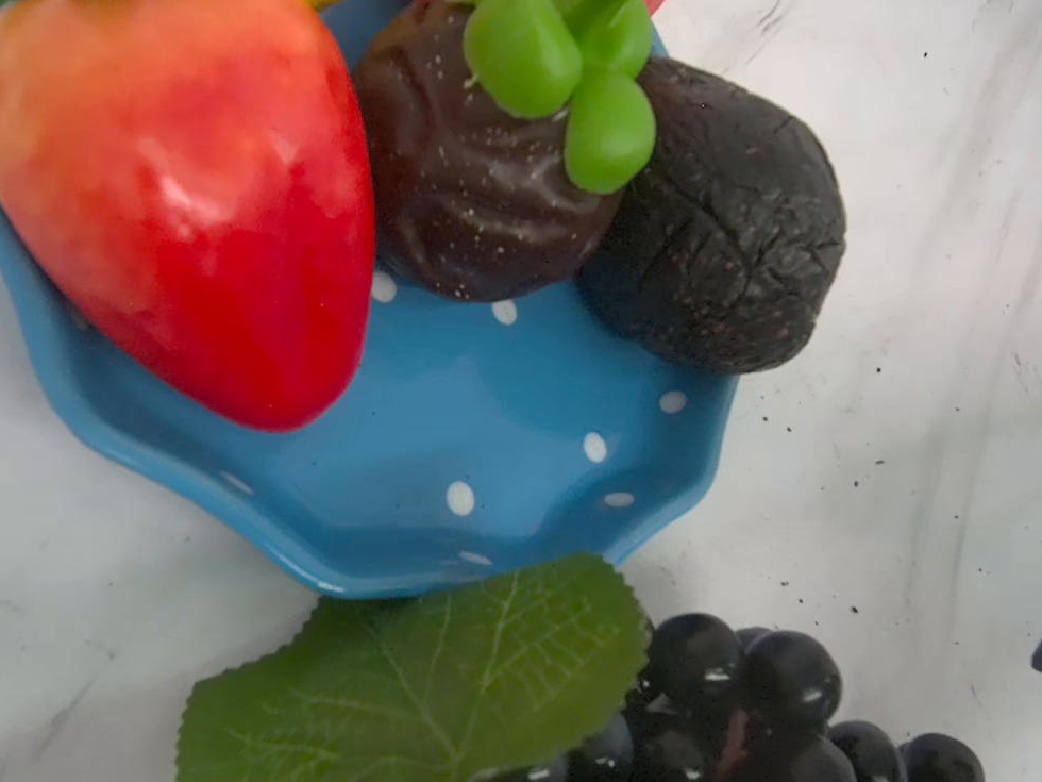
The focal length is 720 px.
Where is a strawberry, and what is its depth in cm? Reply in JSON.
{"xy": [166, 116], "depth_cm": 9.5}
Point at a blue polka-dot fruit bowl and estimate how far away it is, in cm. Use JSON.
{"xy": [513, 439], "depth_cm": 17.0}
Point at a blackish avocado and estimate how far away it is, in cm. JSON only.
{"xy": [711, 267], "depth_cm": 15.1}
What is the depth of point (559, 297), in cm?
18.6
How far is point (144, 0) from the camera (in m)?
0.099
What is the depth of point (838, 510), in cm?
23.5
